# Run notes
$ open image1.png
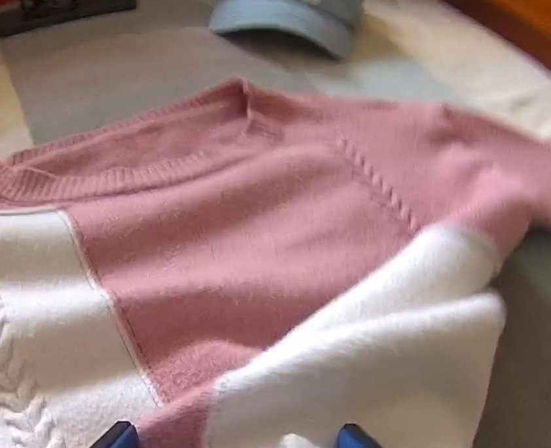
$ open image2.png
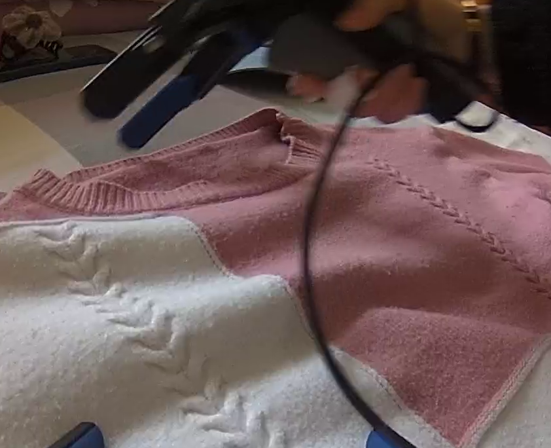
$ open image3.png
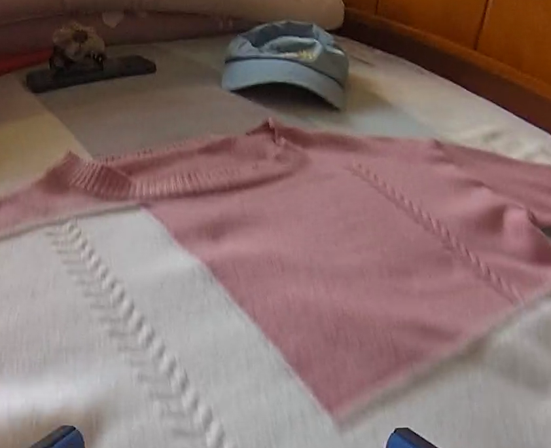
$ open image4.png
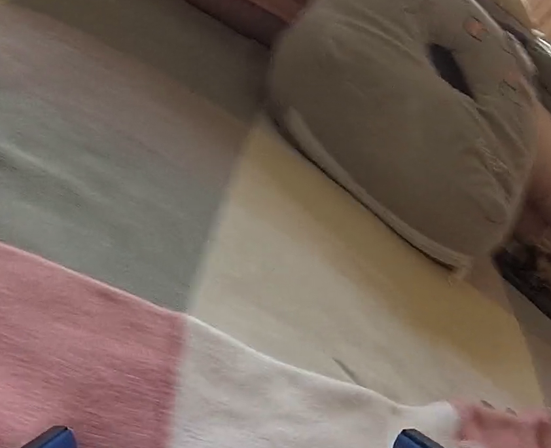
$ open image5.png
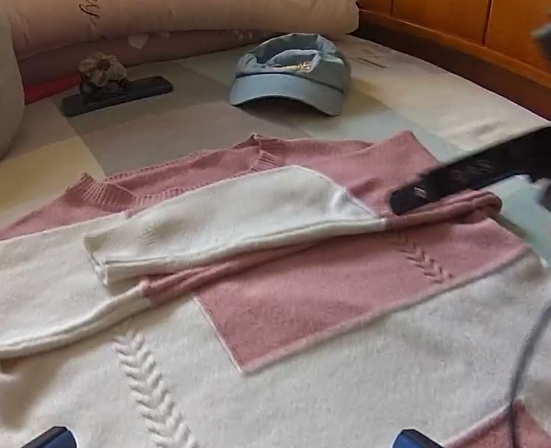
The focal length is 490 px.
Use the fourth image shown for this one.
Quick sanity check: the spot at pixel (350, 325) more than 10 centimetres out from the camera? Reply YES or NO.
YES
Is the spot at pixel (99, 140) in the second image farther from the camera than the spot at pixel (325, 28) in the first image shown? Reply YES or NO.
NO
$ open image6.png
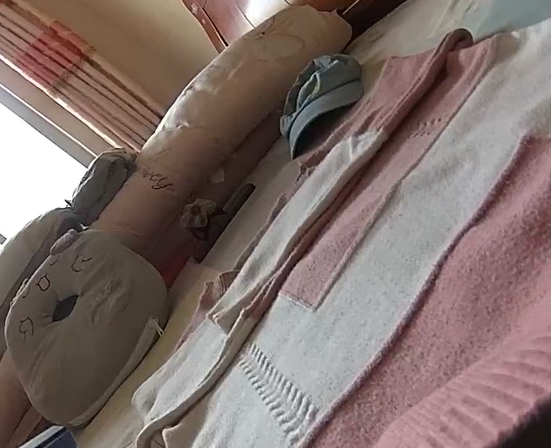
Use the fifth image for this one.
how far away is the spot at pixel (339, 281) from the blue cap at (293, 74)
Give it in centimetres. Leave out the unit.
40.5
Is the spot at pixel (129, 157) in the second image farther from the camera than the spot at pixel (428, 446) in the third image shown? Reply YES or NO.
YES
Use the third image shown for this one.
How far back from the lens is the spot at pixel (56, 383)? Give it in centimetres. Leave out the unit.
18.9
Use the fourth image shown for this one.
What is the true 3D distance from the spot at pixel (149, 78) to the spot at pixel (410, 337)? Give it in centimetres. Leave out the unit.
26.4
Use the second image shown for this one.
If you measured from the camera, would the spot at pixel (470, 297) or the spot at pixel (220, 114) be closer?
spot at pixel (470, 297)
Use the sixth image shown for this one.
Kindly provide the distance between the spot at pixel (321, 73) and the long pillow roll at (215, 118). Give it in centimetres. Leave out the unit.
30.1
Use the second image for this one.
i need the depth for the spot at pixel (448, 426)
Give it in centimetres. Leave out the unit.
16.5
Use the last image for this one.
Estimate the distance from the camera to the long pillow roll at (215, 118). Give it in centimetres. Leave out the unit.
98.5
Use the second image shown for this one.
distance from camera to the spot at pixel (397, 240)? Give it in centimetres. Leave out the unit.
27.3
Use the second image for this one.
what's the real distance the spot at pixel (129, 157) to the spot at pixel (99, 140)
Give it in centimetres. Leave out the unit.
3.8
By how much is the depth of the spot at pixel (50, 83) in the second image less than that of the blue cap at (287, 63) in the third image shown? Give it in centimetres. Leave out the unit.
14.8
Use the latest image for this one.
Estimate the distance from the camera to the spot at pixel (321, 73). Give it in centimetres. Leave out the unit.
75.6
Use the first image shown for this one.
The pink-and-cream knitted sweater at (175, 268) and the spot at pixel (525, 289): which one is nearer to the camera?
pink-and-cream knitted sweater at (175, 268)
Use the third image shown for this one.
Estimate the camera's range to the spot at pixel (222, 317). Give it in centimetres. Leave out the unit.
23.9
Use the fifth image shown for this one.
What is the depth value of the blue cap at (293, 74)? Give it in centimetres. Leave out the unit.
65.8
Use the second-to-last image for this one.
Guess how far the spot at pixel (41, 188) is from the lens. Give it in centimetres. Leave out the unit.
45.9
